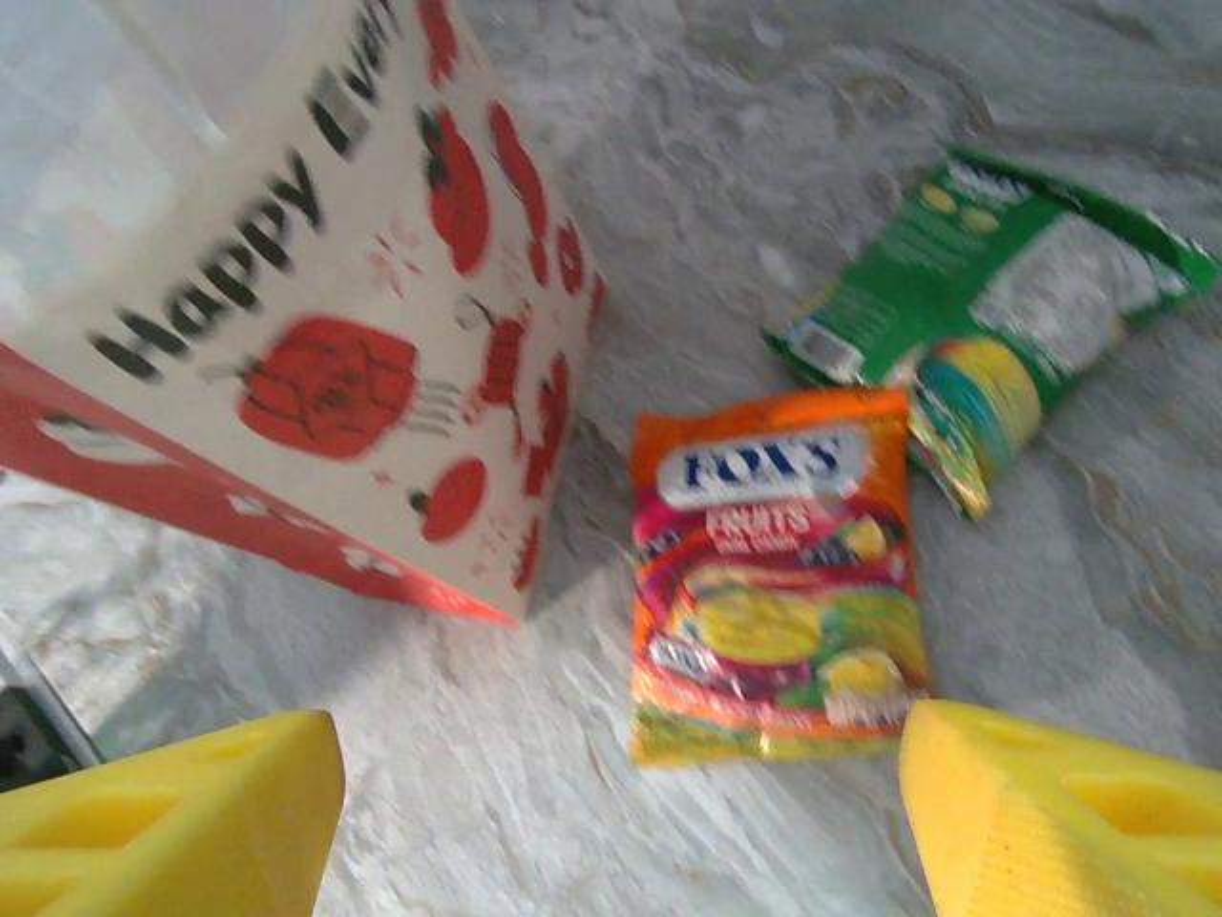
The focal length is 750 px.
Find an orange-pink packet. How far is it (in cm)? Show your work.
Pixel: (781, 575)
Edges: (764, 399), (783, 760)
Size in pixels = sqrt((783 - 764)**2 + (760 - 399)**2) = 361 px
Physical size ~ 16.3 cm
Distance from the camera = focal length * physical size / size in pixels = 750 * 16.3 / 361 = 33.9 cm
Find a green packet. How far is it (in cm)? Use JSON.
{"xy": [993, 308], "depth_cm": 32.1}
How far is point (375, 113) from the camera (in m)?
0.205
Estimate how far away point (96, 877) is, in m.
0.057
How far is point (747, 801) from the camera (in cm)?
32.1
